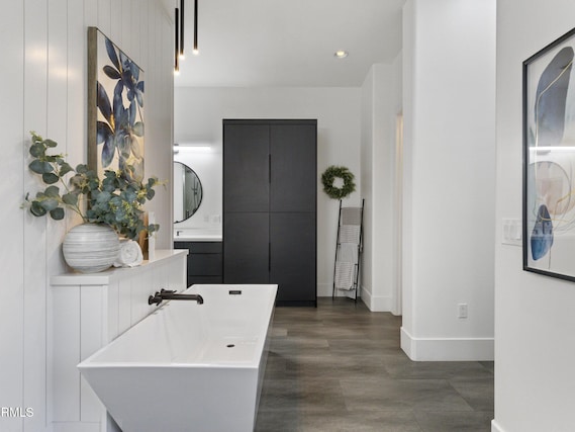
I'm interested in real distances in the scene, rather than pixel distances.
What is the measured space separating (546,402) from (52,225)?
211cm

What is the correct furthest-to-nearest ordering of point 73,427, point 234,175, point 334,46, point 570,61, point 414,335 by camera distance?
1. point 234,175
2. point 334,46
3. point 414,335
4. point 73,427
5. point 570,61

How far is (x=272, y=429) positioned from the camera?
225 cm

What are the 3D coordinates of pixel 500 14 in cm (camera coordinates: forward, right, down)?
(203, 99, -93)

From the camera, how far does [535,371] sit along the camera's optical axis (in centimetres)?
176

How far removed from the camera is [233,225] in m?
5.28

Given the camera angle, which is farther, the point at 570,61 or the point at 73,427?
the point at 73,427

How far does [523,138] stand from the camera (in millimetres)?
1805

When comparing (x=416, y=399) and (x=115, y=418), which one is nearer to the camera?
(x=115, y=418)

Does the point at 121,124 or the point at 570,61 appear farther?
the point at 121,124

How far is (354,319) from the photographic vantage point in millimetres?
4686

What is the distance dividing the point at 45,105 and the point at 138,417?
131cm

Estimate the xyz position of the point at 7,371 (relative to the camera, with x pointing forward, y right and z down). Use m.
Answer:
(1.55, -1.00, 0.55)

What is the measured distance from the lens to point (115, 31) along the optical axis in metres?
2.49

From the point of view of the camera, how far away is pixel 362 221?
5750 millimetres

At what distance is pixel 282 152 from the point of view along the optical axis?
529 centimetres

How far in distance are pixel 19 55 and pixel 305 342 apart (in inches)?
119

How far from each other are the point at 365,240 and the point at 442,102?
2526mm

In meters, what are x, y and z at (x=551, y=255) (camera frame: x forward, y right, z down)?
(1.63, 0.98, 0.15)

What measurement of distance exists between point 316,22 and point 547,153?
2.79m

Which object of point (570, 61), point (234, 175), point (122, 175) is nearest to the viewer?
point (570, 61)

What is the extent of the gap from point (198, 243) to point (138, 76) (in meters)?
2.78

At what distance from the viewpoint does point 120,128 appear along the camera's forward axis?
2.46m
